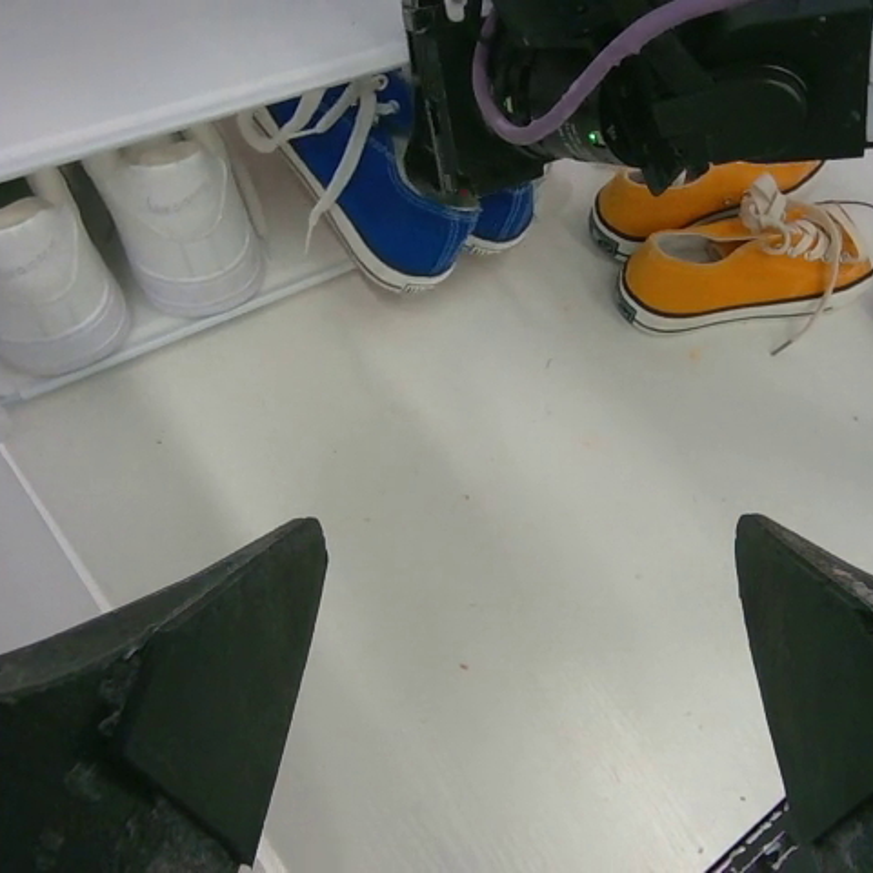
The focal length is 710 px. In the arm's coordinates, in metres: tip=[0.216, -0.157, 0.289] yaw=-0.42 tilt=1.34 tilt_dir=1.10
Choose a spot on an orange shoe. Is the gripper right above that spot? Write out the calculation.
Orange shoe: at (786, 259)
Where the gripper would land: (438, 688)
Gap right in the image ≈ 0.238 m
Gap up in the image ≈ 0.297 m
Image right, in the arm's axes = (cos(yaw), sin(yaw)) = (cos(-0.42), sin(-0.42)) = (0.913, -0.408)
Image up, in the arm's axes = (-sin(yaw), cos(yaw)) = (0.408, 0.913)
Move = gap right * image right + gap up * image up = 0.238 * (0.913, -0.408) + 0.297 * (0.408, 0.913) = (0.338, 0.174) m
New position = tip + move = (0.216, -0.157) + (0.338, 0.174) = (0.554, 0.017) m
Distance to move = sqrt(0.338^2 + 0.174^2) = 0.380 m
Lined up (within 0.02 m)? 0.380 >= 0.02, so no
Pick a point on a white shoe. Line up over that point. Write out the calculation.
White shoe: at (26, 273)
Where the gripper would land: (438, 688)
Gap right in the image ≈ -0.227 m
Gap up in the image ≈ 0.189 m
Image right, in the arm's axes = (cos(yaw), sin(yaw)) = (cos(-0.42), sin(-0.42)) = (0.913, -0.408)
Image up, in the arm's axes = (-sin(yaw), cos(yaw)) = (0.408, 0.913)
Move = gap right * image right + gap up * image up = -0.227 * (0.913, -0.408) + 0.189 * (0.408, 0.913) = (-0.130, 0.265) m
New position = tip + move = (0.216, -0.157) + (-0.130, 0.265) = (0.086, 0.108) m
Distance to move = sqrt((-0.130)^2 + 0.265^2) = 0.295 m
Lined up before the move (within 0.02 m)? 0.295 >= 0.02, so no
